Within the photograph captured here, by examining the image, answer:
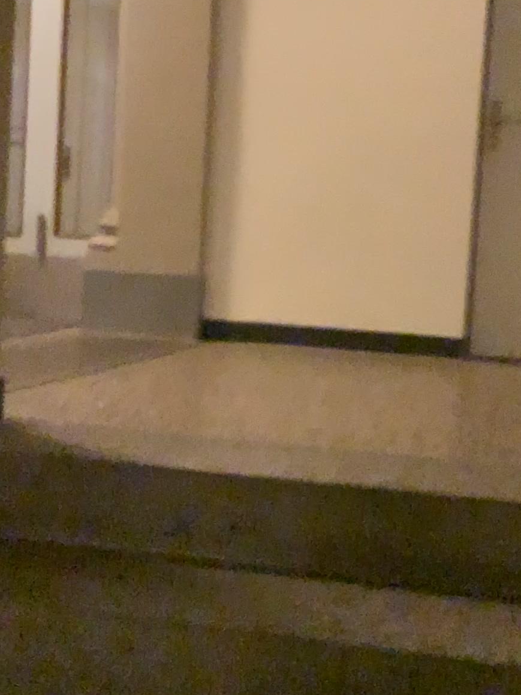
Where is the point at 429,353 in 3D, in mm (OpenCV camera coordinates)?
(720, 25, 4105)

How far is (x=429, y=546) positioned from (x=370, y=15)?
292 centimetres

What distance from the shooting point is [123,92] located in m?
4.17

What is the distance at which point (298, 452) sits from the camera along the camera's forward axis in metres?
1.99

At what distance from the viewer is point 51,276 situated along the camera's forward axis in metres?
4.95

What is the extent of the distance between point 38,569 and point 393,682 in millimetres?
606

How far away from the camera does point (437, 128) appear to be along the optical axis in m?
3.99

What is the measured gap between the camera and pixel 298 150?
13.5 ft

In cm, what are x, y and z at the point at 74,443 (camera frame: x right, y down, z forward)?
(-36, 19, 194)

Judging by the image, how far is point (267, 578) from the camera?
1.64 metres

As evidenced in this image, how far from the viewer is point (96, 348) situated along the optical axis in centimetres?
363

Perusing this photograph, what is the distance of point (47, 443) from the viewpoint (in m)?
1.91

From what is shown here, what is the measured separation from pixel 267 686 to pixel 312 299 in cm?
279

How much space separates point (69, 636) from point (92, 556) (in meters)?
0.19

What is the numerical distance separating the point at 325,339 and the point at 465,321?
1.98ft

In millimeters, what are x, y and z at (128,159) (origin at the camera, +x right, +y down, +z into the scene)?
(-573, -813, 4191)

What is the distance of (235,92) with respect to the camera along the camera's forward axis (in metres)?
4.16
